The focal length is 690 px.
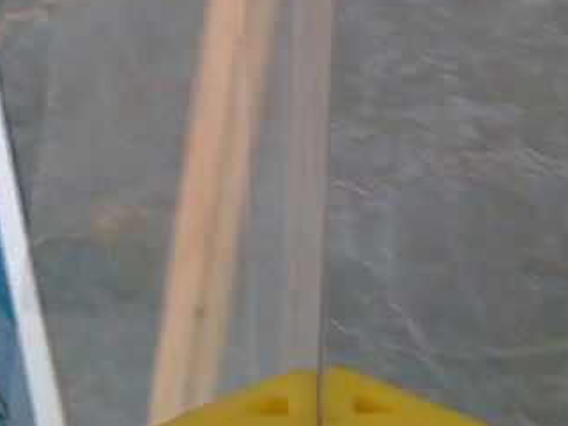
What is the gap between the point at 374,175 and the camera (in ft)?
0.782

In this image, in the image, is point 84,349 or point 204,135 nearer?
point 204,135

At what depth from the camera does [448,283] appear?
229 mm

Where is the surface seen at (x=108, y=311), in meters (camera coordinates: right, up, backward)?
(-0.076, -0.042, -0.310)

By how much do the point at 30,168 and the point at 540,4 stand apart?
0.775 ft

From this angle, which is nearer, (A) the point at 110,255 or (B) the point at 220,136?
(B) the point at 220,136

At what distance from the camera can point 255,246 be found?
256 mm

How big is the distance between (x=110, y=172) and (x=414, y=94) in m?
0.141

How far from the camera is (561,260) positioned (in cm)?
21.0

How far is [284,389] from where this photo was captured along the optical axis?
0.086 m

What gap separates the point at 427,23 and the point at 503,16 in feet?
0.083

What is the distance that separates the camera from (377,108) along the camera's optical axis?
23.5 centimetres

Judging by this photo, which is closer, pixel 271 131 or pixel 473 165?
pixel 473 165

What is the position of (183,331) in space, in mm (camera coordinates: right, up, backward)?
(-38, -44, -271)

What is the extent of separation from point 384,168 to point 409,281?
0.039 meters

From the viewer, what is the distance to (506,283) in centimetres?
21.9

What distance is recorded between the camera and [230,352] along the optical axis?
0.265m

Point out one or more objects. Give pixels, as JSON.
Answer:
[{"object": "clear sheet", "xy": [284, 78]}]
